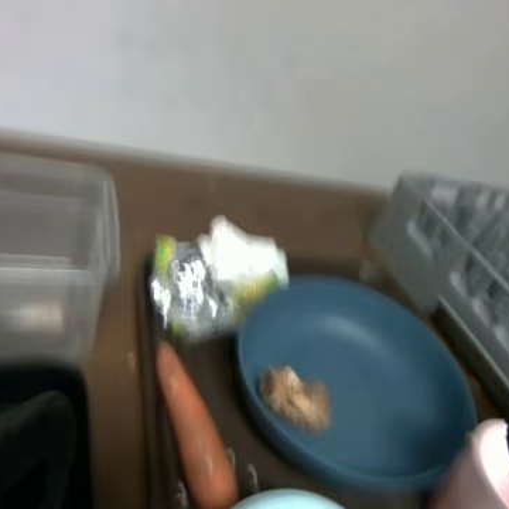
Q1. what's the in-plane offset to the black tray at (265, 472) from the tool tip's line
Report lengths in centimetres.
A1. left by 2.0cm; down by 20.6cm

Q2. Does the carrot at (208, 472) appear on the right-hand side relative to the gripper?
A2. nope

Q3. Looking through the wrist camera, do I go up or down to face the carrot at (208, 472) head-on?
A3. down

